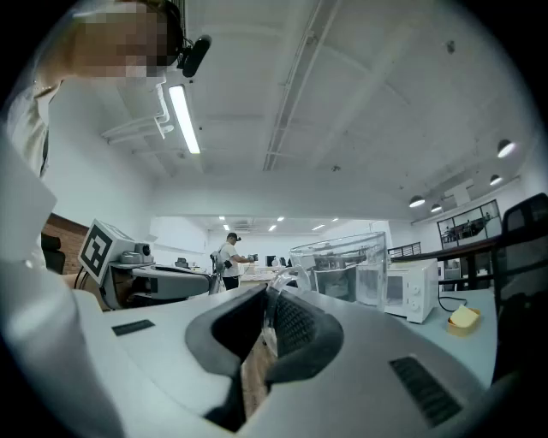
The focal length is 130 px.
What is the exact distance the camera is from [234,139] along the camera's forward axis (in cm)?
234.2

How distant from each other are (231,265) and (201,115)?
261.3cm

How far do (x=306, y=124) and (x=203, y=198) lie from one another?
2825 mm

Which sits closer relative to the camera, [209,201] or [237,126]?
[237,126]

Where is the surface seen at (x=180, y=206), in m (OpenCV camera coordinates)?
(-2.198, -0.293, 2.678)

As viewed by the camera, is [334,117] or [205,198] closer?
[334,117]

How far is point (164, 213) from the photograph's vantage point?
255.9 cm

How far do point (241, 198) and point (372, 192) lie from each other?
4639mm

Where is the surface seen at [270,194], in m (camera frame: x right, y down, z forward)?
(-0.075, -0.618, 3.242)

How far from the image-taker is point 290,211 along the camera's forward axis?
3.303 m

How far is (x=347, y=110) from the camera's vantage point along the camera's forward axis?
1.875 meters

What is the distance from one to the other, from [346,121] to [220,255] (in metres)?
3.558

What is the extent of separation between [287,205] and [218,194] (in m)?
1.725

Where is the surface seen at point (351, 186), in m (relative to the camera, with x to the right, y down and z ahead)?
(2.639, -1.080, 3.905)

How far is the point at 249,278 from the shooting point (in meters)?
2.218

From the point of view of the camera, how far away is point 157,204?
2.542m

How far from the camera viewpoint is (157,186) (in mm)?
2596

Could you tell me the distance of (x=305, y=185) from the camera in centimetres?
350.8

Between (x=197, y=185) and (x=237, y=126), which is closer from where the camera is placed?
(x=237, y=126)

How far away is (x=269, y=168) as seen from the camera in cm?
330.2

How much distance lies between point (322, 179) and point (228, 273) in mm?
3502
